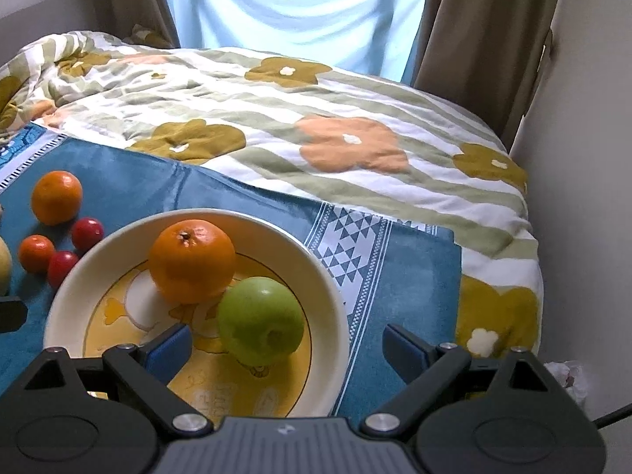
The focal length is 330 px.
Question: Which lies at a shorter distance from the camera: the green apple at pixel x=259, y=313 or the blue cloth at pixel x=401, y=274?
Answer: the green apple

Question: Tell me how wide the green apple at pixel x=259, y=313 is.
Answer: about 51 mm

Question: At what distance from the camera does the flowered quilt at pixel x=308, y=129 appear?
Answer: about 765 mm

